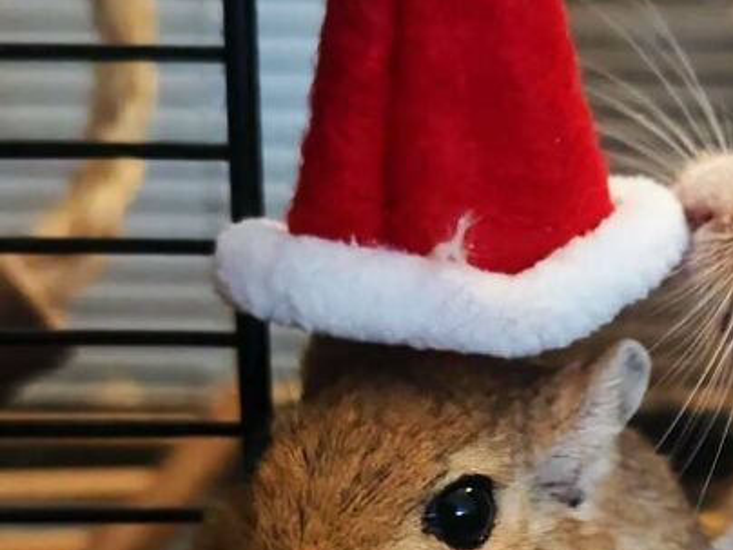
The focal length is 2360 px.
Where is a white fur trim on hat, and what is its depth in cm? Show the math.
Position in the image: (456, 285)
Edge pixels: (224, 293), (681, 256)
Size in the image = sqrt((681 - 224)^2 + (293 - 256)^2) = 458 px
Actual size ≈ 4.2 cm
Depth = focal length * actual size / size in the image = 2360 * 4.2 / 458 = 21.6 cm
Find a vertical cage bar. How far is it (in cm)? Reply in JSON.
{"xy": [254, 360], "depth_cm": 23.4}
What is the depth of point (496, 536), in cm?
23.3
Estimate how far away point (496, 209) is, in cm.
21.9
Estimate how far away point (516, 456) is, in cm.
23.7
